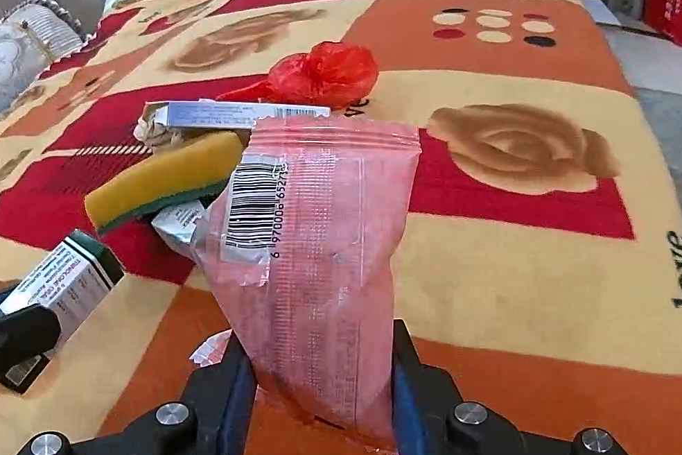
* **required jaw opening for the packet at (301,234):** 1.8 in
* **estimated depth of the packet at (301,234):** 3.8 in
